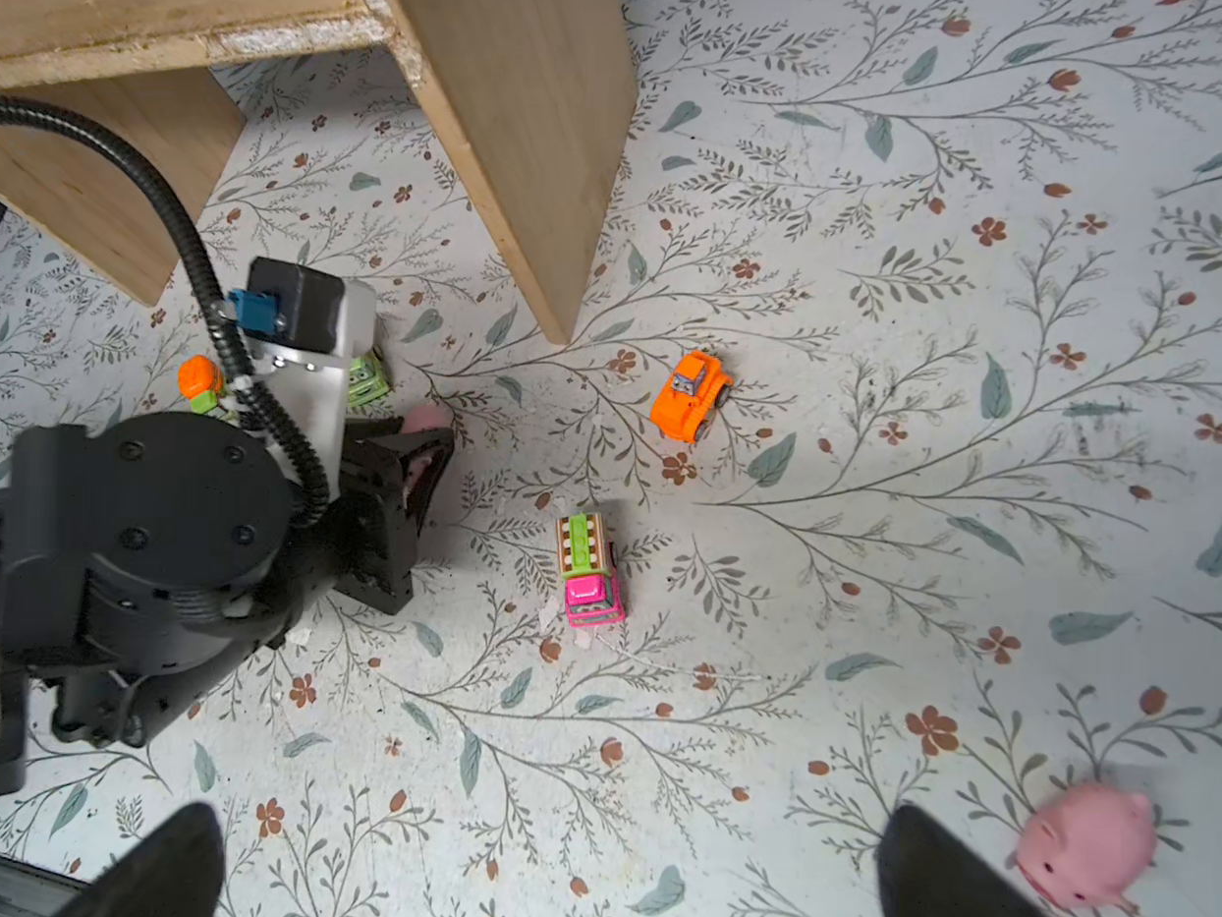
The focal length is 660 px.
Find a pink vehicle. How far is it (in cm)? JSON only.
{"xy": [595, 598], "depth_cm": 32.8}
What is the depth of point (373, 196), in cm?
53.2
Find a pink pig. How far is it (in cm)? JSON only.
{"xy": [1086, 848], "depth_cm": 23.9}
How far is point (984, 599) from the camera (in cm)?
29.9
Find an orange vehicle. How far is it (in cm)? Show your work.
Location: (694, 393)
Edges: (668, 438), (714, 358)
Apparent size = √((714 − 668)² + (438 − 358)²) = 92 px
Actual size ≈ 4.7 cm
Depth = focal length × actual size / apparent size = 660 × 4.7 / 92 = 33.7 cm
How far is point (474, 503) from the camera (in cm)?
40.1
